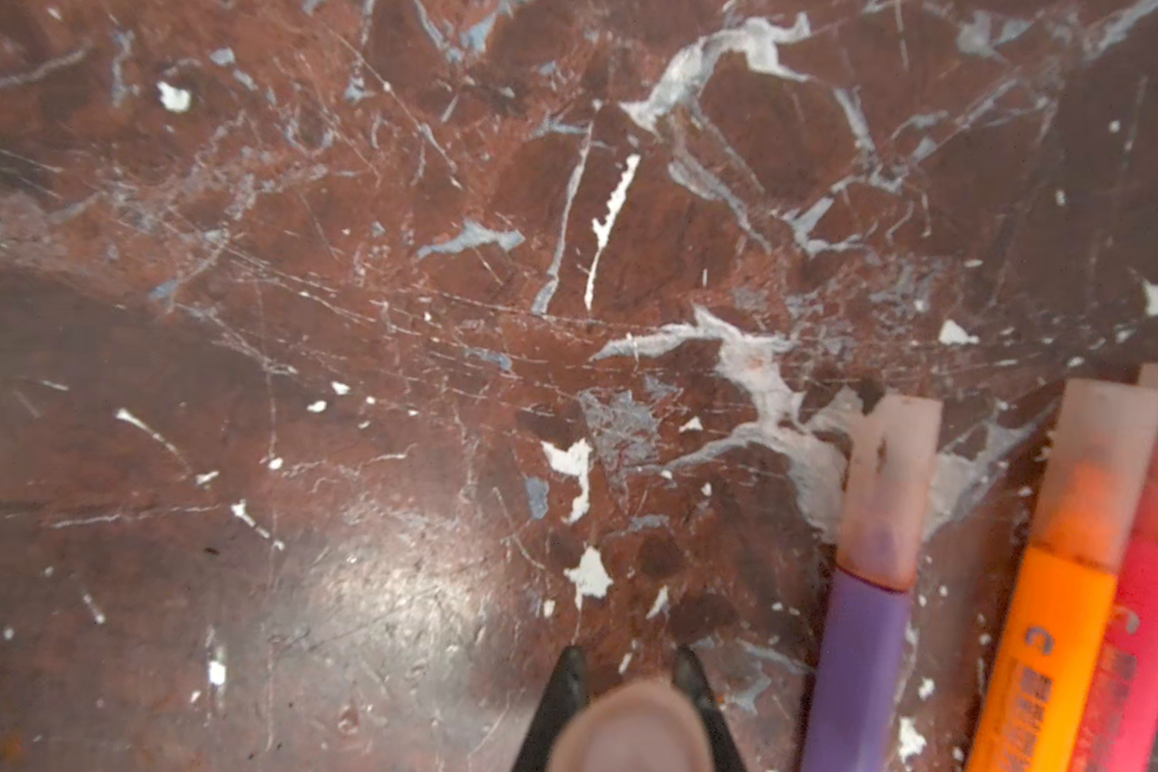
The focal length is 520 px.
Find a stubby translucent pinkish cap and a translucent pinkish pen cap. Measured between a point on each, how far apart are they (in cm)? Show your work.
Stubby translucent pinkish cap: pixel (1109, 415), depth ≈ 10.7 cm
Translucent pinkish pen cap: pixel (893, 454), depth ≈ 10.3 cm
Gap across the image ≈ 4.7 cm
Depth gap = 10.7 - 10.3 = 0.4 cm
Distance = √(gap across the image² + depth gap²) = √(4.7² + 0.4²) = 4.7 cm
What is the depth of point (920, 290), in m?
0.114
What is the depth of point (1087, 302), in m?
0.116
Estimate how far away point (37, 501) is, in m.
0.110
